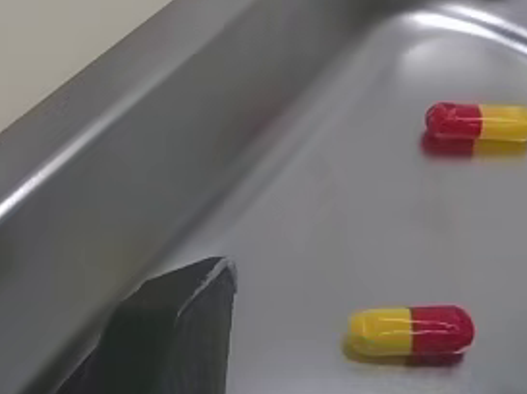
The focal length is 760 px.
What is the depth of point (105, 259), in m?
0.118
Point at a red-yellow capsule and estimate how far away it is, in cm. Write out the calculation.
Location: (421, 329)
Edge pixels: (350, 332), (473, 329)
Size in the image = √((473 − 350)² + (332 − 329)²) = 123 px
Physical size ≈ 1.9 cm
Distance from the camera = focal length × physical size ÷ size in the image = 760 × 1.9 ÷ 123 = 11.7 cm
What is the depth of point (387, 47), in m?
0.172
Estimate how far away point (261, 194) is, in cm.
14.1
